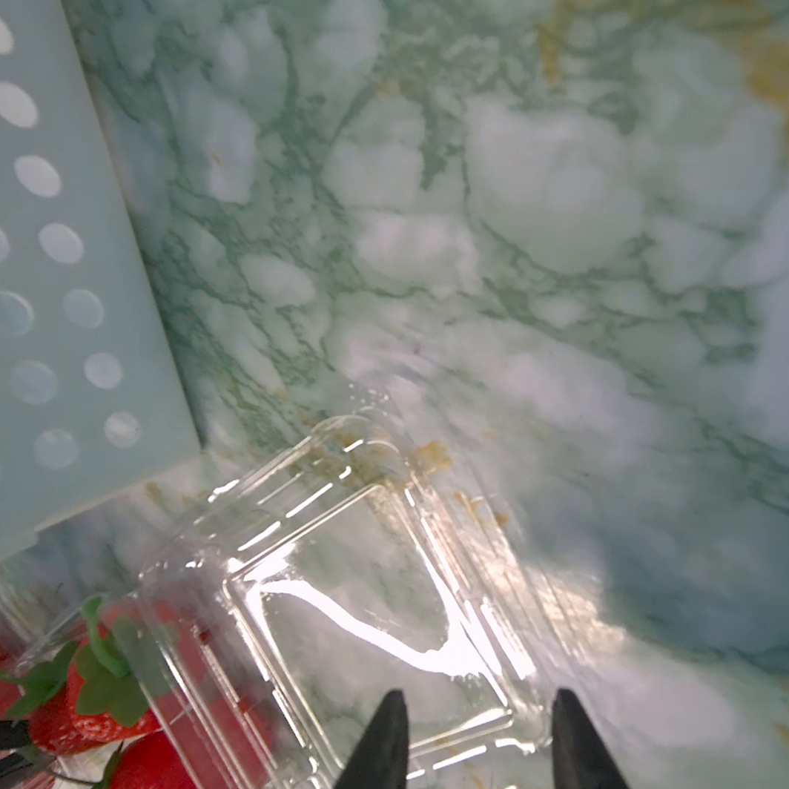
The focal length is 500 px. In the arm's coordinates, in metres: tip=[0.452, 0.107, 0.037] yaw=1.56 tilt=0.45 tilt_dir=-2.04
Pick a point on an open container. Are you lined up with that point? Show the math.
Open container: at (364, 609)
Where the gripper would land: (503, 638)
Offset right in the picture: about -0.040 m
Offset up in the picture: about -0.004 m
Picture right, in the arm's axes = (cos(yaw), sin(yaw)) = (cos(1.56), sin(1.56)) = (0.011, 1.000)
Picture up, in the arm's axes = (-sin(yaw), cos(yaw)) = (-1.000, 0.011)
Move = offset right * picture right + offset up * picture up = -0.040 * (0.011, 1.000) + (-0.004) * (-1.000, 0.011) = (0.004, -0.040) m
Goal = tip + move = (0.452, 0.107) + (0.004, -0.040) = (0.456, 0.067) m
Length of the move = sqrt(0.004^2 + (-0.040)^2) = 0.040 m
Lined up (within 0.02 m)? 0.040 >= 0.02, so no
